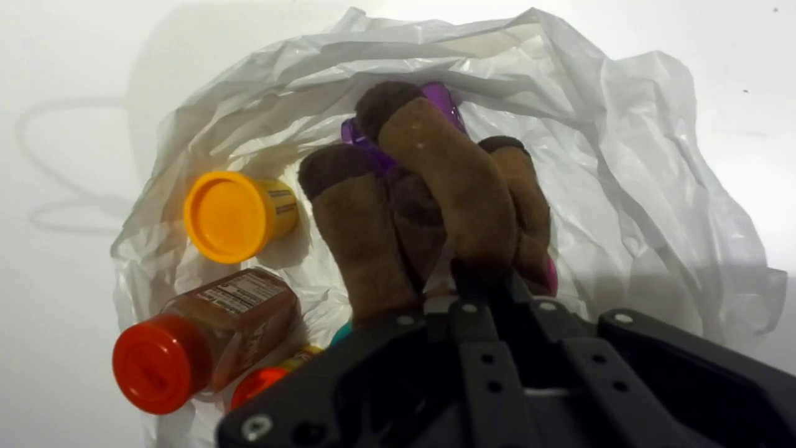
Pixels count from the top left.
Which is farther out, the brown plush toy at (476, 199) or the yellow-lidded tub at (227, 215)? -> The yellow-lidded tub.
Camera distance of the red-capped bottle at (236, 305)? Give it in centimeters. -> The camera is 24.6 cm from the red-capped bottle at (236, 305).
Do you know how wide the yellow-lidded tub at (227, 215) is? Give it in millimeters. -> roughly 64 mm
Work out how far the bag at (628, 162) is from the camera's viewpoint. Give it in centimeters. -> The bag at (628, 162) sits about 19.4 cm away.
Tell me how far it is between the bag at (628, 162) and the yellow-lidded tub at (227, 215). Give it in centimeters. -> 20.1 cm
